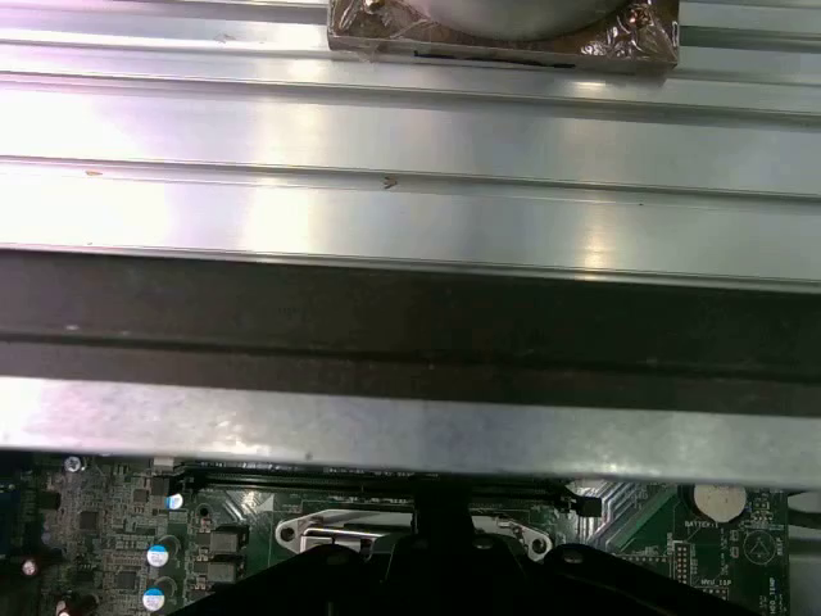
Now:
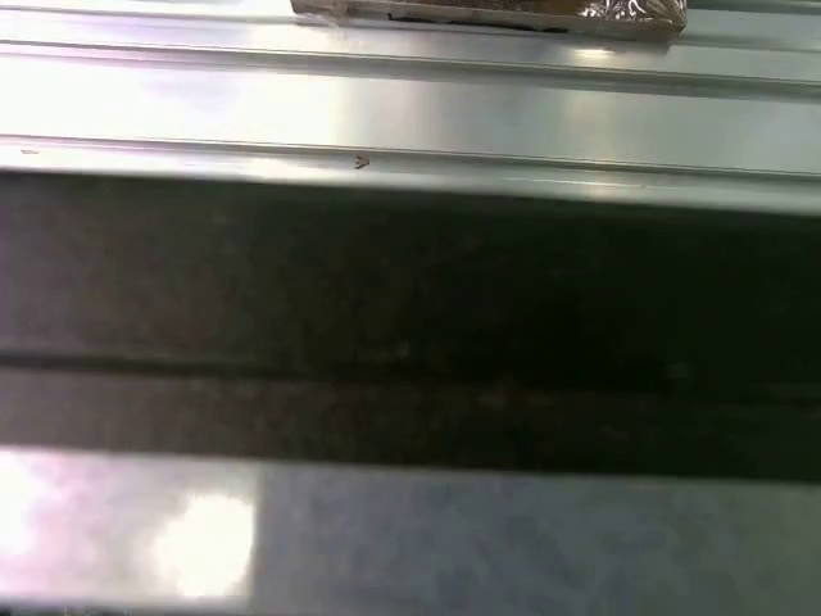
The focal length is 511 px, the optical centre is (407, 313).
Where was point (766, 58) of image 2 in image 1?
[754, 91]
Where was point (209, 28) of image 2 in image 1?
[254, 63]
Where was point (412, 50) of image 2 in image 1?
[435, 83]
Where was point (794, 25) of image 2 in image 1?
[779, 61]
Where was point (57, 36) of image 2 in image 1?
[120, 71]
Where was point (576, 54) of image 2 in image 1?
[582, 87]
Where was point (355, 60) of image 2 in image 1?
[384, 92]
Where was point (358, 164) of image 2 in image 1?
[386, 185]
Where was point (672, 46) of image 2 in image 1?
[668, 80]
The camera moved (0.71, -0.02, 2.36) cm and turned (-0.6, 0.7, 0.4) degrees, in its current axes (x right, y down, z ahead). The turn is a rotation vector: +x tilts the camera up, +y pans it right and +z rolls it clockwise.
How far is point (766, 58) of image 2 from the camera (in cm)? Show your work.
In image 1: (754, 91)
Lens distortion: small
With the camera's turn undone = (754, 91) rotated by (0.6, -0.7, -0.4) degrees = (745, 84)
Shift in y = 84 - 58 = 26 px
Pixels from centre = 84 - 313 = -229 px
Depth = (focal length * move down - pixels from centre * move ahead) / shift = (511 * (-0.02) - (-229) * 2.36) / 26 = (-10.22 - (-540.44)) / 26 = 530.22 / 26 = 20.4 cm
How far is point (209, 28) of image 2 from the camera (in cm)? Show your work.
In image 1: (254, 63)
Lens distortion: small
With the camera's turn undone = (254, 63) rotated by (0.6, -0.7, -0.4) degrees = (245, 56)
Shift in x = 245 - 209 = 36 px
Pixels from centre = 245 - 407 = -162 px
Depth = (focal length * move right - pixels from centre * move ahead) / shift = (511 * 0.71 - (-162) * 2.36) / 36 = (362.81 - (-382.32)) / 36 = 745.13 / 36 = 20.7 cm
